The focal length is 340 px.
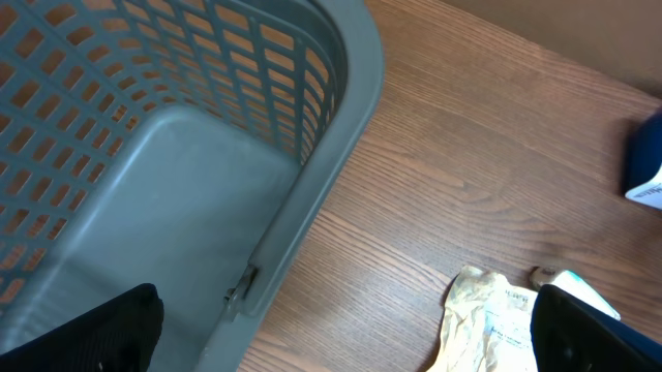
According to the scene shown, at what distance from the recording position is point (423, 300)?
406 mm

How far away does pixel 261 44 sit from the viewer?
9.35 inches

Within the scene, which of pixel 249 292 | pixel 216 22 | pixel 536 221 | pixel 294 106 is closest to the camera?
pixel 249 292

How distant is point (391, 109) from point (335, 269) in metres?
0.23

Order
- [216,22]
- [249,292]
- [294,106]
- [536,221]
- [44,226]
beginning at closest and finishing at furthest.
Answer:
[249,292] < [216,22] < [294,106] < [44,226] < [536,221]

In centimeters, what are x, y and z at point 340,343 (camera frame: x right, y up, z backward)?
(1.0, -18.4, -39.2)

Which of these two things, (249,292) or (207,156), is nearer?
(249,292)

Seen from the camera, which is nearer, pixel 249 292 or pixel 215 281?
pixel 249 292

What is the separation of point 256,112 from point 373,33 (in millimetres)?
218

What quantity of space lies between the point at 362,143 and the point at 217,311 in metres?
0.28

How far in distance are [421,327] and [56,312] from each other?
0.43 meters

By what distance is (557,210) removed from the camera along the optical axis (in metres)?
0.44

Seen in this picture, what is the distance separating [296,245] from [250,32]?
0.543 feet

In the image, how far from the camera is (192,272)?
398mm

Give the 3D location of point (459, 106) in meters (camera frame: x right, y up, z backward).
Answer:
(0.179, 0.113, -0.471)

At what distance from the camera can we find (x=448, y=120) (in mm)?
465

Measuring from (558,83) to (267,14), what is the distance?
1.518ft

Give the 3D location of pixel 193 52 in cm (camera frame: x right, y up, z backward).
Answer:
(-12.3, 12.1, -29.8)

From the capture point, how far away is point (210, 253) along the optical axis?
404 mm

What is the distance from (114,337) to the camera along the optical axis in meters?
0.08

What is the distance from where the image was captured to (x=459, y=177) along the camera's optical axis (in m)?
0.45

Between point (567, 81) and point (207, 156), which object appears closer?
point (207, 156)

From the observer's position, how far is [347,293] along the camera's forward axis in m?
0.41
